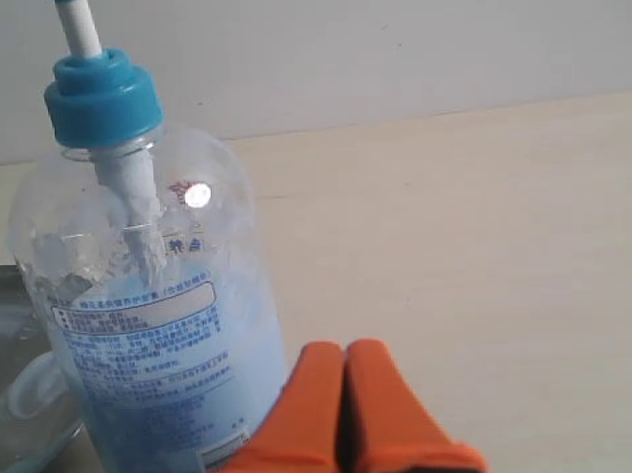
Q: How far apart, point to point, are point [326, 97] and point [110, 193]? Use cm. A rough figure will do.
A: 48 cm
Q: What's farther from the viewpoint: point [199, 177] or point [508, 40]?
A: point [508, 40]
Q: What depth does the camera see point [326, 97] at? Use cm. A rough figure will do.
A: 68 cm
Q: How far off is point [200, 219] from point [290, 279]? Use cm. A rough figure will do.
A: 25 cm
